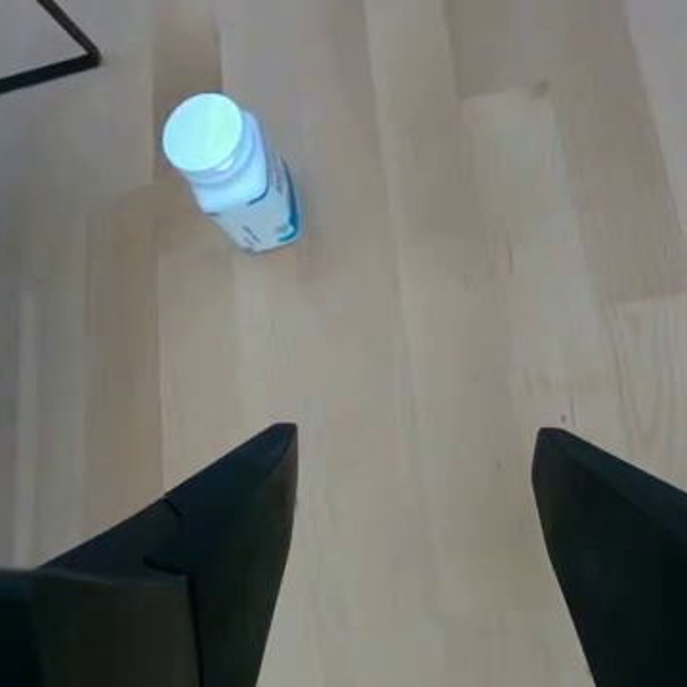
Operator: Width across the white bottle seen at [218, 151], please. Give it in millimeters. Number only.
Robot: 43
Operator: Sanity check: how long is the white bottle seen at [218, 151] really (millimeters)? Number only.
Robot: 86
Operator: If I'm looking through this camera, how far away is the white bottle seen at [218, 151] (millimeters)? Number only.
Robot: 271
